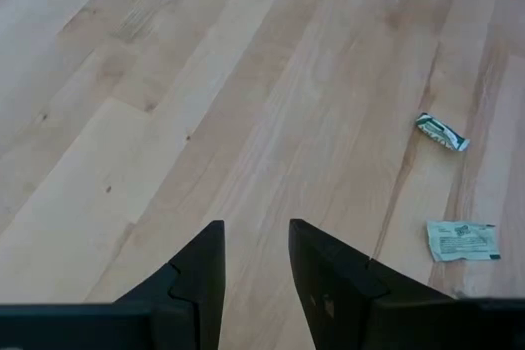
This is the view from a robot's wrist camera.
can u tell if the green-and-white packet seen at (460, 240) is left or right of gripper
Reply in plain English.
Confirmed: right.
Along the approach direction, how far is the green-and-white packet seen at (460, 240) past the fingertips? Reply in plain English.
14.0 centimeters along the approach axis.
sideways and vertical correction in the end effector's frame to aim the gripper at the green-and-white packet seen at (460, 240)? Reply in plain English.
It's 18.9 centimeters right and 9.0 centimeters down in the gripper's frame.
